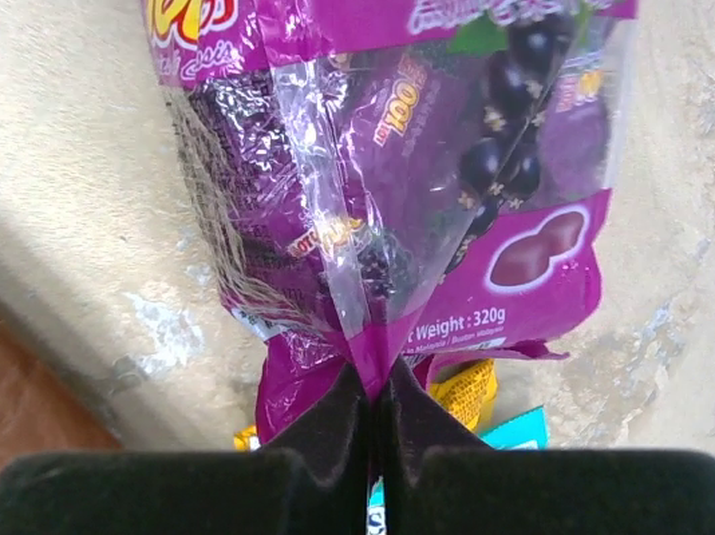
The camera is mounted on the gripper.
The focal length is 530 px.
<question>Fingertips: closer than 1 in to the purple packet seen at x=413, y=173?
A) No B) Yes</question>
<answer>A</answer>
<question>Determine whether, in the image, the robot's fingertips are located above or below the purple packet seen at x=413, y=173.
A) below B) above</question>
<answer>A</answer>
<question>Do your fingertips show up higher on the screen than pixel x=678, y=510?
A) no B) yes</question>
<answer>B</answer>
